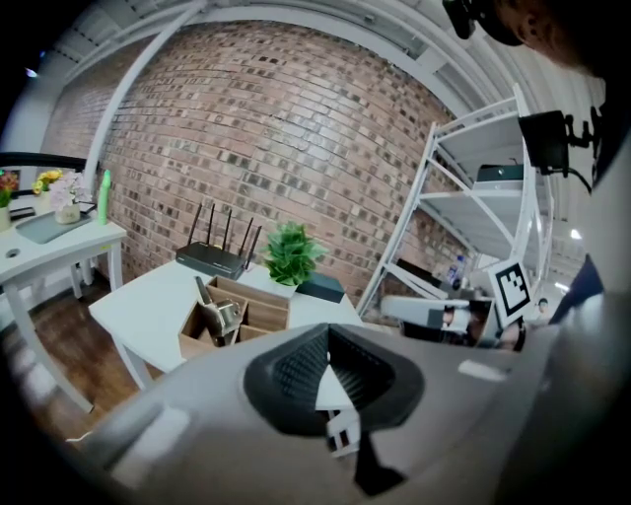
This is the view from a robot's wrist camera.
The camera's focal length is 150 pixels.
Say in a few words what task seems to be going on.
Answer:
moving a gripper toward a tabletop organizer
What is the distance between the camera and the spot at pixel <454, 242> in m? Just the number.
Answer:
0.890
What's the 3D distance the container at <259, 308> to the spot at pixel <363, 252> in m? Just the number.
Answer:
0.631
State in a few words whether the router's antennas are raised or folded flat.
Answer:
raised
Determine whether the spot at pixel <269, 281> or the container at <259, 308> is closer to the camera.
Answer:
container at <259, 308>
What margin of depth does the spot at pixel <363, 252> have over the spot at pixel <270, 322> in m? Just the number.
Answer:
0.485
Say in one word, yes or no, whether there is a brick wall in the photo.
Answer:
Yes
